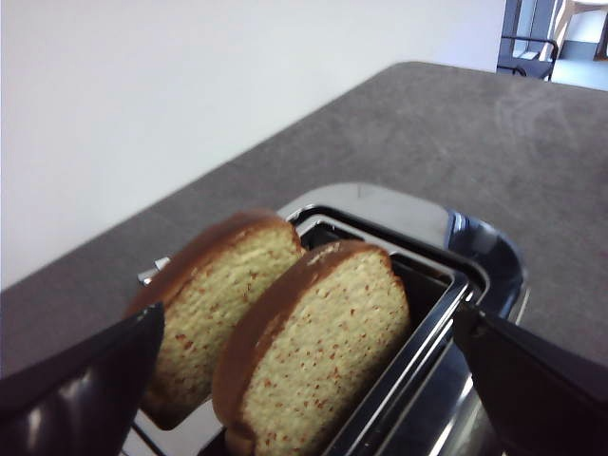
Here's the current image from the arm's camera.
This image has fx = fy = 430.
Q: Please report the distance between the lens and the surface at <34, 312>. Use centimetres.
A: 50.2 centimetres
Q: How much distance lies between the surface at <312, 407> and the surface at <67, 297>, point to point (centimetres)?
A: 44.2 centimetres
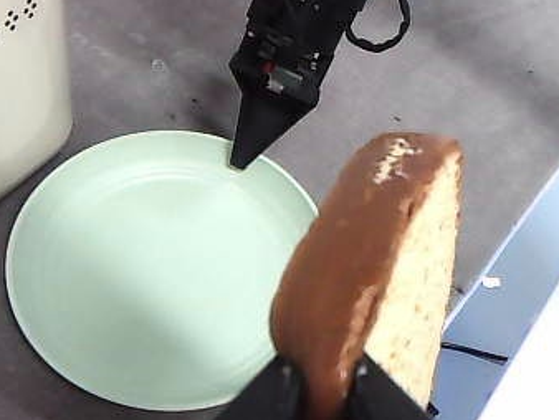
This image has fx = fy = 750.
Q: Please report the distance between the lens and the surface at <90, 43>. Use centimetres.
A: 61.0 centimetres
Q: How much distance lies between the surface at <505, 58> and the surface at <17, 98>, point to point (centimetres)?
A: 44.0 centimetres
